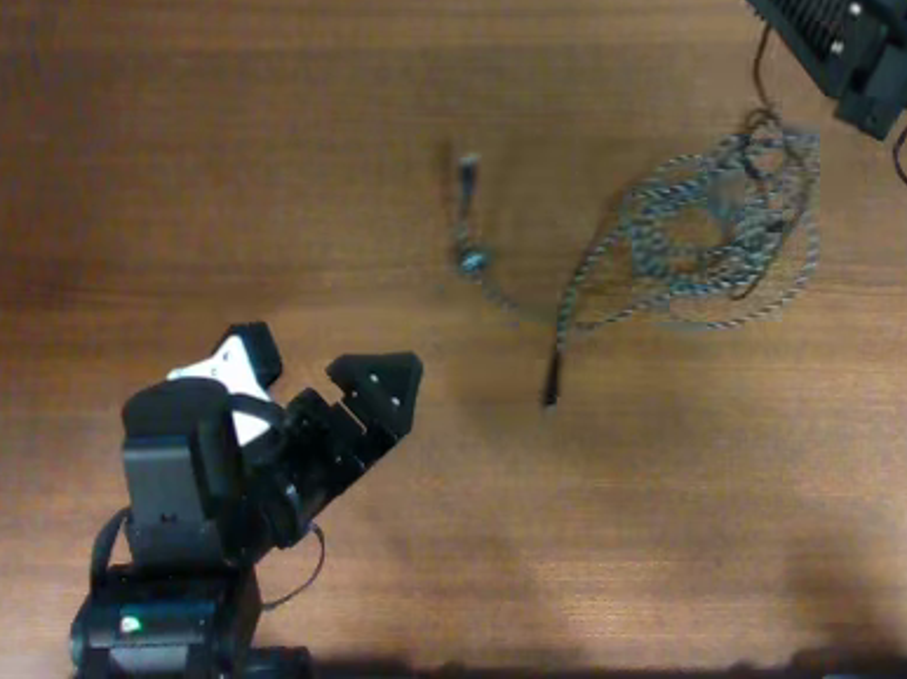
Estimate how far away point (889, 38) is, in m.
0.512
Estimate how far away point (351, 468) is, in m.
0.674
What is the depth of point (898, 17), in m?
0.506
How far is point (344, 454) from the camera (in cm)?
67.1
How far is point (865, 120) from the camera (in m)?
0.514
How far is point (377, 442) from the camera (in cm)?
68.4
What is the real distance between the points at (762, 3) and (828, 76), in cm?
5.2
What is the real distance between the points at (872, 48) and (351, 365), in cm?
36.8
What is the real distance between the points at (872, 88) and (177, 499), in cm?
41.5
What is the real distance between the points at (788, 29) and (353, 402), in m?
0.349
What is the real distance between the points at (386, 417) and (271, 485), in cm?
8.0
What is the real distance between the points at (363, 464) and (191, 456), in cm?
12.8
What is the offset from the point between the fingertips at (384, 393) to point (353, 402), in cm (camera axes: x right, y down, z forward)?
-0.4, -0.7, -9.8
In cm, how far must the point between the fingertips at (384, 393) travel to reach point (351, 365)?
10.1
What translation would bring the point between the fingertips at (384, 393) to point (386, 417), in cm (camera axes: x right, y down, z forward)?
1.8, 0.1, -10.4
